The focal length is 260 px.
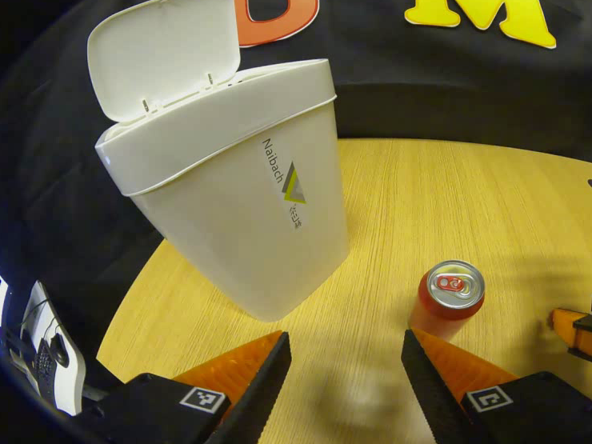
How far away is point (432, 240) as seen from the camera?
0.32 m

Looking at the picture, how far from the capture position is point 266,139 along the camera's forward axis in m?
0.18

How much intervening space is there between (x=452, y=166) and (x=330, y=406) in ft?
1.66

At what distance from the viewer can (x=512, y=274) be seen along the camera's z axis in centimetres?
24.0

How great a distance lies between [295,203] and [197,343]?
0.837ft

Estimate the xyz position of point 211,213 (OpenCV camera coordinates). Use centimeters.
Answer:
(-6.2, -0.8, 17.9)

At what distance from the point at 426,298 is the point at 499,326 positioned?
145mm

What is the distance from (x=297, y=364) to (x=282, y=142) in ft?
0.85

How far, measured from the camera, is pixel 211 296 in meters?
0.35

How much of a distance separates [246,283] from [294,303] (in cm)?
9.2

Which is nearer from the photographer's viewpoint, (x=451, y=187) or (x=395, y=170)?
(x=451, y=187)

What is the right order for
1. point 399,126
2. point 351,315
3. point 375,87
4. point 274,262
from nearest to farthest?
point 274,262 < point 351,315 < point 375,87 < point 399,126

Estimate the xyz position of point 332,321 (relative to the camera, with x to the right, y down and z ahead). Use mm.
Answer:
(39, 134, 281)

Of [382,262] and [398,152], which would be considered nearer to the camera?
[382,262]

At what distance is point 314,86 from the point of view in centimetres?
17.9

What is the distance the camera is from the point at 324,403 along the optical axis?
207mm

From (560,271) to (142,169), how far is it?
479 mm

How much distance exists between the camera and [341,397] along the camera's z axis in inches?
8.17

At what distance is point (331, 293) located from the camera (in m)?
0.31

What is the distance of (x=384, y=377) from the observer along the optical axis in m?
0.21

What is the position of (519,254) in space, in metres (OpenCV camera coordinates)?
(0.311, 0.049, 0.256)

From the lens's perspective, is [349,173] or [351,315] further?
[349,173]

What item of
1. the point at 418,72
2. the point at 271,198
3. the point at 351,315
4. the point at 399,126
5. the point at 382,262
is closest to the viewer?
the point at 271,198
